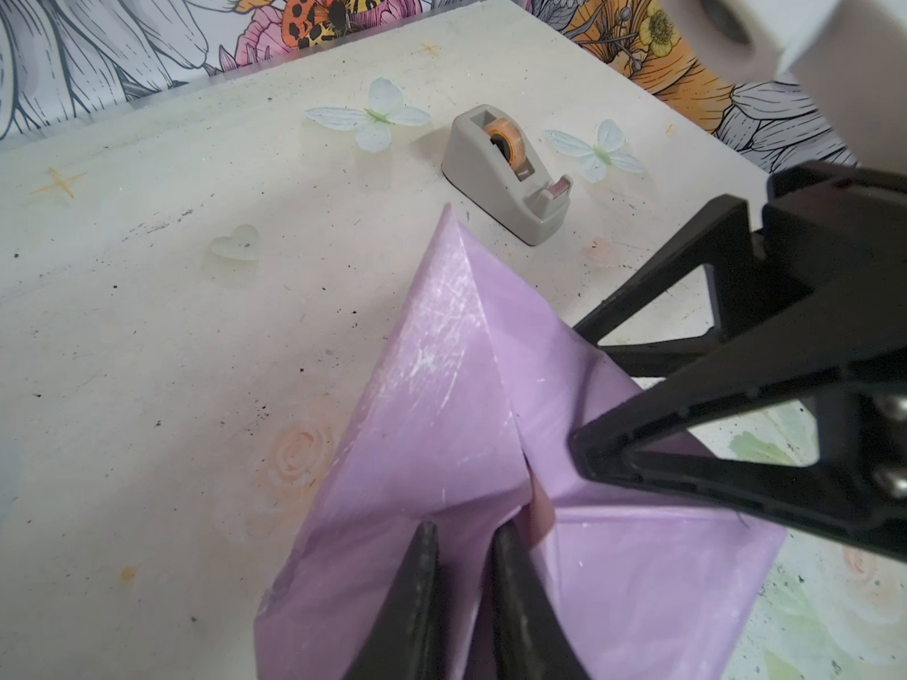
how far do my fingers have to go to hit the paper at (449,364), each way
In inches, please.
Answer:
Left: 0.2 inches, then up: 1.3 inches, then forward: 1.1 inches
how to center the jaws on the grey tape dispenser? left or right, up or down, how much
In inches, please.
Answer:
Right: 1.4 inches, then up: 2.0 inches
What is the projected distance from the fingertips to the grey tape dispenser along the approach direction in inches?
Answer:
Roughly 10.8 inches
